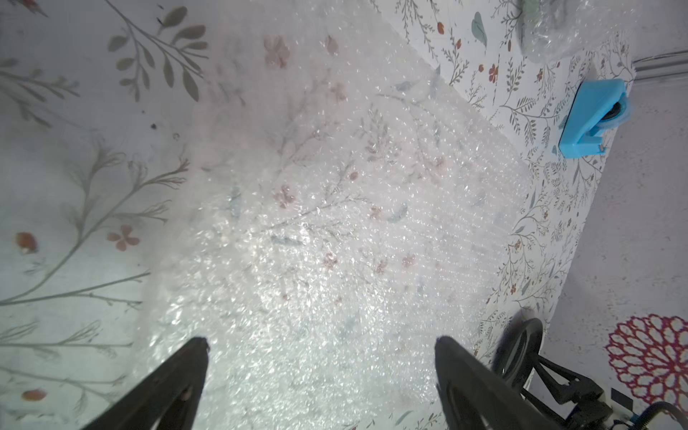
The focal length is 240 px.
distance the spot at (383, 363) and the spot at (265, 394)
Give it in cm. 11.7 cm.
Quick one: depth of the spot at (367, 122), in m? 0.171 m.
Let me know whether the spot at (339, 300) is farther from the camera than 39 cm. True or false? False.
